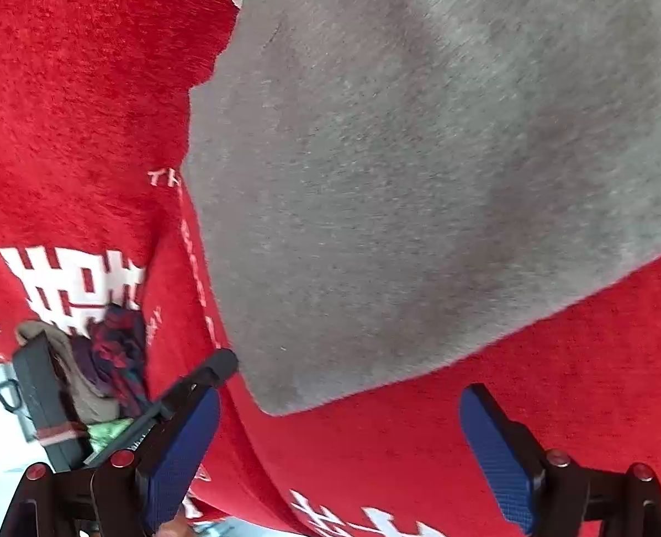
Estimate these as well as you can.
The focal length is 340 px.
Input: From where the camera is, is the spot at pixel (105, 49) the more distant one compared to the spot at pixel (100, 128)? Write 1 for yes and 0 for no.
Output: 0
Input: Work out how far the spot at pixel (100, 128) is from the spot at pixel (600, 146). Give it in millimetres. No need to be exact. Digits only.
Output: 375
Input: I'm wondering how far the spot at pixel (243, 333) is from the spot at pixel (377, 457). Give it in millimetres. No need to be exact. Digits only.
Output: 114
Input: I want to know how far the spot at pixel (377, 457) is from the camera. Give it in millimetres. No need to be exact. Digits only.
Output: 167
